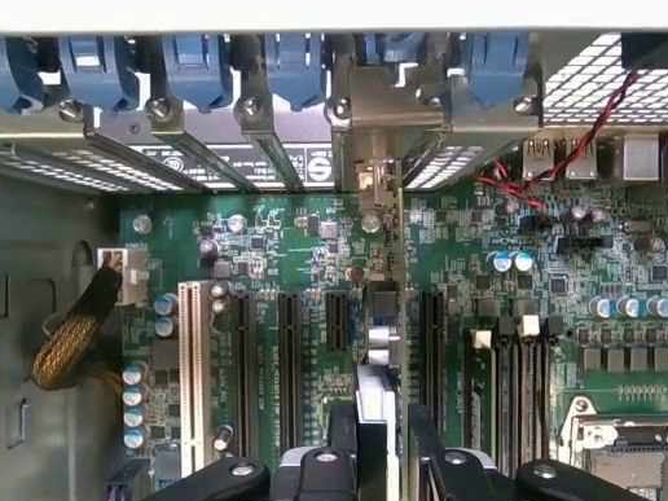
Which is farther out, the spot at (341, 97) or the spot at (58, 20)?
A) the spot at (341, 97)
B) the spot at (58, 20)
A
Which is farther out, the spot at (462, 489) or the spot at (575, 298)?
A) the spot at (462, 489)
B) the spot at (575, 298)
B
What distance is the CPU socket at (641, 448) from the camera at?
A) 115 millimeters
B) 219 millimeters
B
